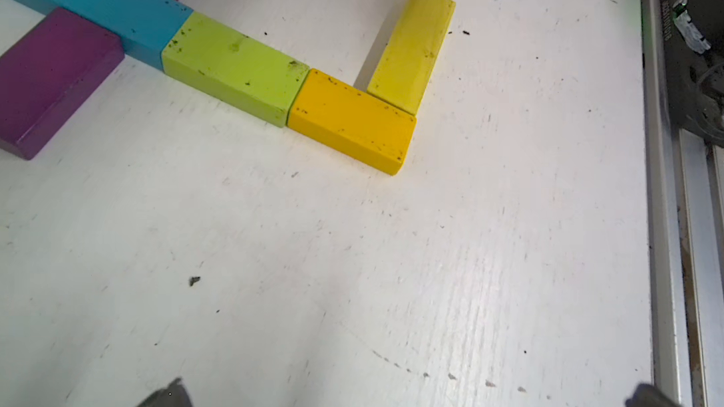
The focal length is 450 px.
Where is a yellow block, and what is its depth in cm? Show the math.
Location: (340, 116)
Opposite edges: (297, 96), (407, 148)
Span in pixels = sqrt((407 - 297)^2 + (148 - 96)^2) = 122 px
True span ≈ 5.8 cm
Distance from the camera = focal length * true span / span in pixels = 450 * 5.8 / 122 = 21.4 cm
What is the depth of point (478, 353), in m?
0.205
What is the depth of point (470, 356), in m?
0.203
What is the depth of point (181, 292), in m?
0.177
